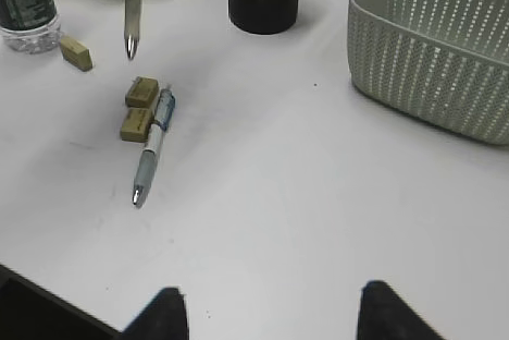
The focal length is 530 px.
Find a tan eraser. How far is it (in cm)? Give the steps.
Position in the image: (141, 95)
Edges: (128, 91), (156, 95)
Size in the image = √((156 − 128)² + (95 − 91)²) = 28 px
Physical size ≈ 2.5 cm
Distance from the camera = focal length × physical size / size in the image = 530 × 2.5 / 28 = 47.3 cm
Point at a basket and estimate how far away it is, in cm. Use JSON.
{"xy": [422, 19], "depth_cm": 56.7}
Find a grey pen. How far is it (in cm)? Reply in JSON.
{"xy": [165, 106], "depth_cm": 49.1}
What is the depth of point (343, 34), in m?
0.59
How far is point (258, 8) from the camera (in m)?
0.56
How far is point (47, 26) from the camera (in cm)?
52.6
